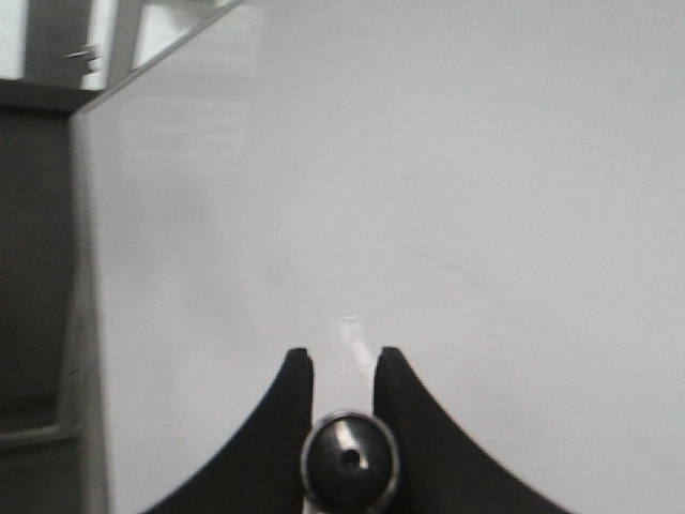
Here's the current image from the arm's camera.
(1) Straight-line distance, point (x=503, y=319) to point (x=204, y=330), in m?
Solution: 0.225 metres
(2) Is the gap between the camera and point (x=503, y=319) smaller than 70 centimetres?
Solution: yes
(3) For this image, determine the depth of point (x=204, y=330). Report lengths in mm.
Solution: 404 millimetres
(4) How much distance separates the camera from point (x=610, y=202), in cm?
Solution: 30.1 centimetres
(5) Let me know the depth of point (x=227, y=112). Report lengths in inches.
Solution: 21.9 inches
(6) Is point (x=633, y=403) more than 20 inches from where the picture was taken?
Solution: no
